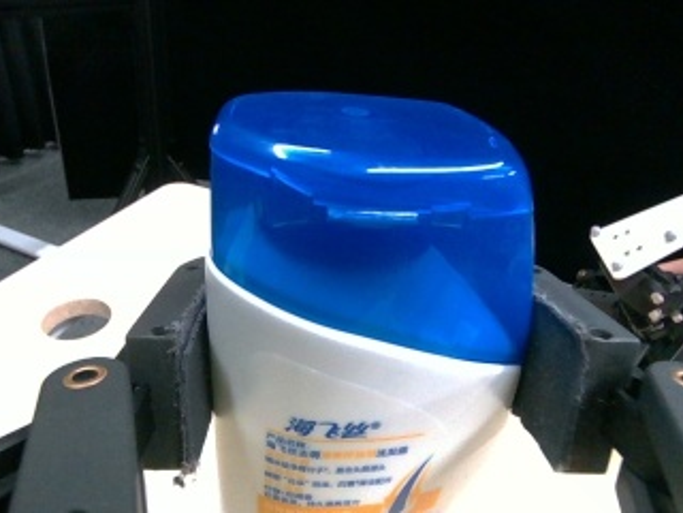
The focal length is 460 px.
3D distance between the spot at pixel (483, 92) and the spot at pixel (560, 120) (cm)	14.8
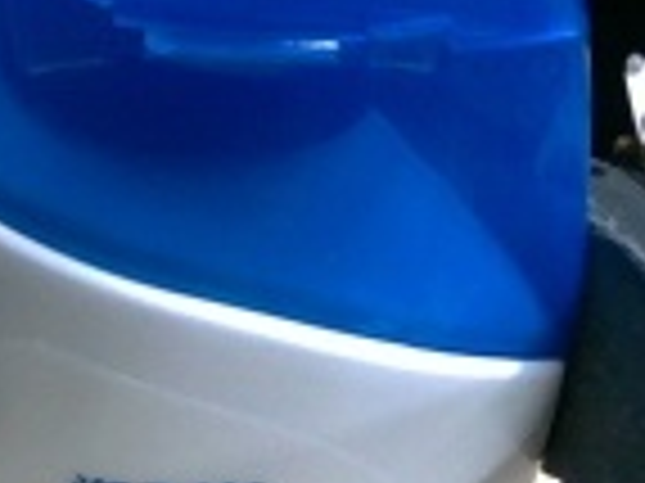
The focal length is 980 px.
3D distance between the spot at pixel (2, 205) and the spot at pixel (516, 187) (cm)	3.6
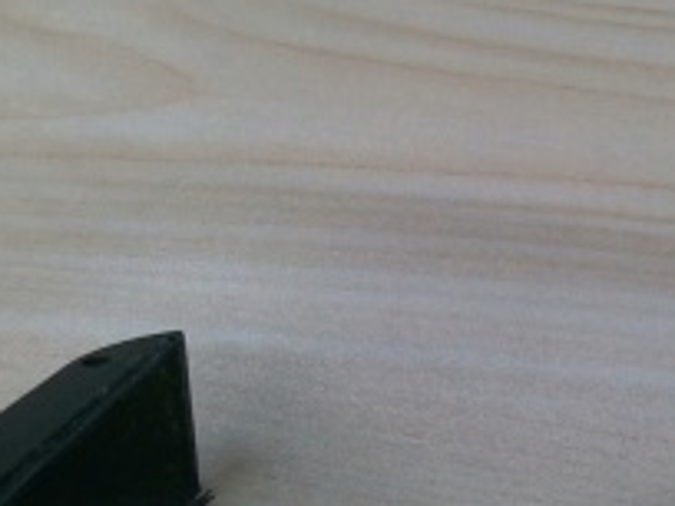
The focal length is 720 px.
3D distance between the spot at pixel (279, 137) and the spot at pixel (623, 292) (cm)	8.1
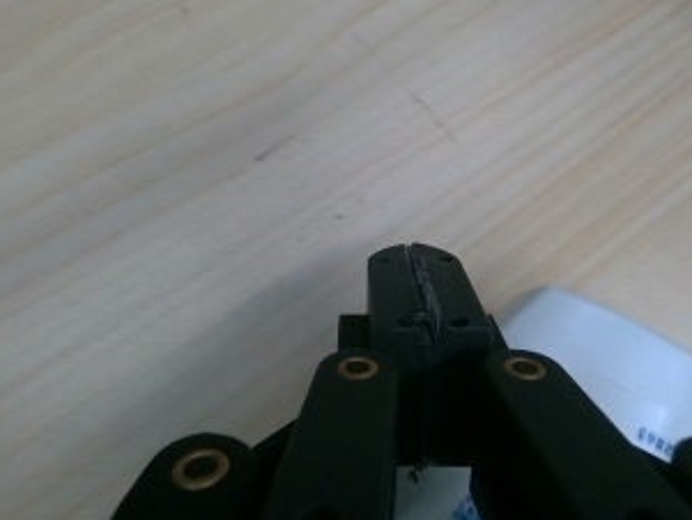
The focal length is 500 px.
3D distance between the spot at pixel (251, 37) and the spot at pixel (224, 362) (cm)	9.4
